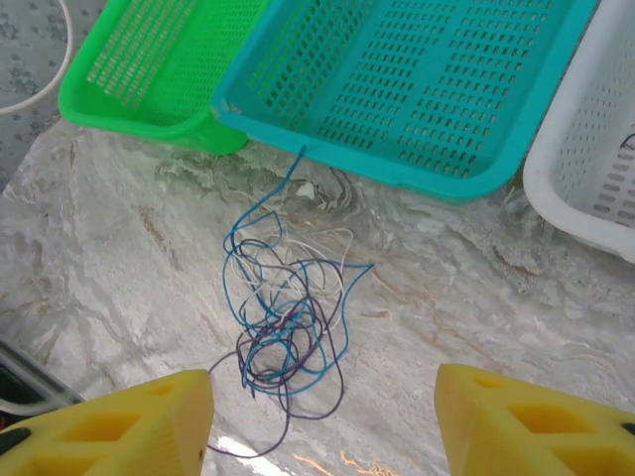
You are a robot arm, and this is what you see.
**Question:** fingers to the teal basket at (397, 172) how far
Give it in mm. A rough figure will do.
**Answer:** 188 mm

